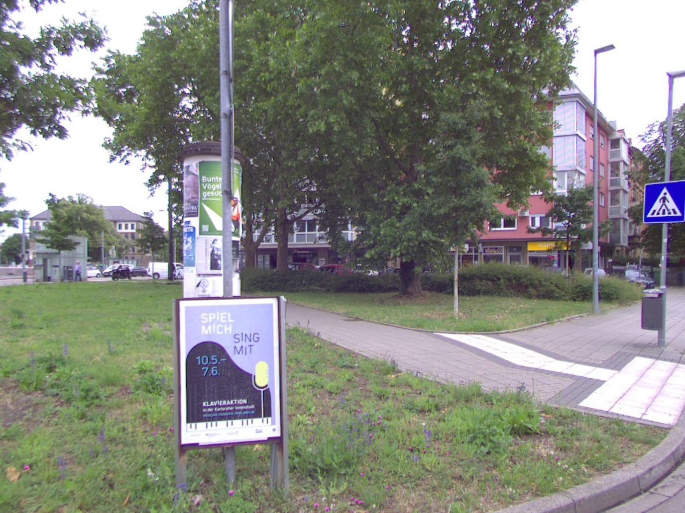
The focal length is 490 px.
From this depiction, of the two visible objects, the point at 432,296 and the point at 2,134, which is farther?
the point at 432,296

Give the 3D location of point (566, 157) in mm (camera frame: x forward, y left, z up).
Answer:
(42457, -18492, 7855)

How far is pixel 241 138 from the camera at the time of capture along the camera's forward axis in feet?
9.22

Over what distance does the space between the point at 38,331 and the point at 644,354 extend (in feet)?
40.3

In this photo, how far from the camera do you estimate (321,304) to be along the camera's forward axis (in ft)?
58.5

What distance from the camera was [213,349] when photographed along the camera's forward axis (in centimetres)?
825

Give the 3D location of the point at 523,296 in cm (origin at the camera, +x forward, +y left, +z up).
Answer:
(2213, -788, -167)

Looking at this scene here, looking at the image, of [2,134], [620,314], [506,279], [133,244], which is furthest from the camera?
[133,244]

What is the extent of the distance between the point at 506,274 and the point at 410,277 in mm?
4612

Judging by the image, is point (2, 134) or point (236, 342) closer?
point (2, 134)

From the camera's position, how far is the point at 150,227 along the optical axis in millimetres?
38932

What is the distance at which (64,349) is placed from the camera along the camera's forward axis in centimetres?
659

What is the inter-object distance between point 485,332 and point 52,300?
61.4 ft

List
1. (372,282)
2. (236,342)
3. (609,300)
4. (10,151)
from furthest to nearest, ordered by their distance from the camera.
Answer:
(372,282), (609,300), (236,342), (10,151)

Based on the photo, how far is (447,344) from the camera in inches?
363

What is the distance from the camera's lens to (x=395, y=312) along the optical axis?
46.9ft

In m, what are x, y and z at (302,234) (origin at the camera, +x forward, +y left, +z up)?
(48.37, 3.98, 2.10)

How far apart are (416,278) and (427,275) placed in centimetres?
358

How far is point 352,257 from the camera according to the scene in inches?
794

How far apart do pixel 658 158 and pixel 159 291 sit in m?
46.2

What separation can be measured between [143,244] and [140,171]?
49.7 feet

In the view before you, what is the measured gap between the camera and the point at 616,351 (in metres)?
9.16

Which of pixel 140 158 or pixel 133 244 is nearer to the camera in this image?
pixel 140 158
